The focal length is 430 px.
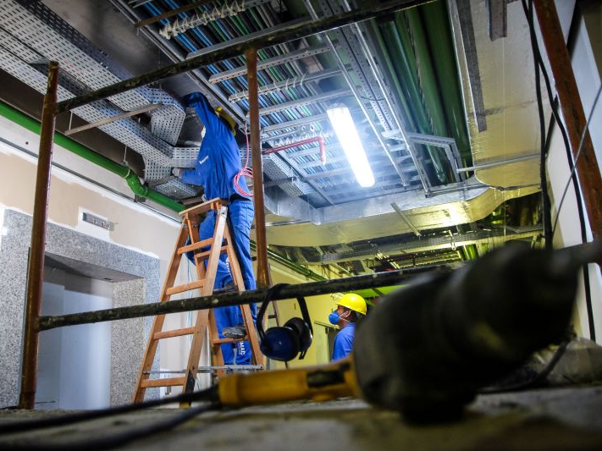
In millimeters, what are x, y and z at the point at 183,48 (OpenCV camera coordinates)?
(-921, -1385, 3340)

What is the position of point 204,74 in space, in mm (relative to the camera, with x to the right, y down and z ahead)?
(-806, -1265, 3564)

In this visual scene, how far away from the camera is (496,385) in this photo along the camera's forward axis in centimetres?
87

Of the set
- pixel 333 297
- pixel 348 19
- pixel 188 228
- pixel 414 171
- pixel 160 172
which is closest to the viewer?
pixel 348 19

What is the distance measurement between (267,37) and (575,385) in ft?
4.28

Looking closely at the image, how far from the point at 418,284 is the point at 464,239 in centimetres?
716

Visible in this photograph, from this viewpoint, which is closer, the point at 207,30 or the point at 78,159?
the point at 207,30

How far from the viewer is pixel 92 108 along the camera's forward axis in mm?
3515

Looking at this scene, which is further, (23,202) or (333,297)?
(333,297)

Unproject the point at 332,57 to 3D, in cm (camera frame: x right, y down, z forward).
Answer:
(26, -139, 356)

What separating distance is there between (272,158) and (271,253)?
3.03 meters

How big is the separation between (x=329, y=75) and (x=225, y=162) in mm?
1181

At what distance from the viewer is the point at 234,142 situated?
4.04m

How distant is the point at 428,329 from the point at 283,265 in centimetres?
761

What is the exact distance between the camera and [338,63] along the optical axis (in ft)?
10.5

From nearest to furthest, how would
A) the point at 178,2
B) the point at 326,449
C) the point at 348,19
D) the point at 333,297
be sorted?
the point at 326,449
the point at 348,19
the point at 178,2
the point at 333,297

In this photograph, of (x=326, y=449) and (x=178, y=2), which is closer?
(x=326, y=449)

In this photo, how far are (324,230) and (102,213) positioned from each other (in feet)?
10.6

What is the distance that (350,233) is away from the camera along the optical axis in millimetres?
6636

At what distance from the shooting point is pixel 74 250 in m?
3.82

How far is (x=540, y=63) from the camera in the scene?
3.74 ft

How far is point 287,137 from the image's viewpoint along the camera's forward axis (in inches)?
180

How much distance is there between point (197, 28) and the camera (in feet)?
10.3
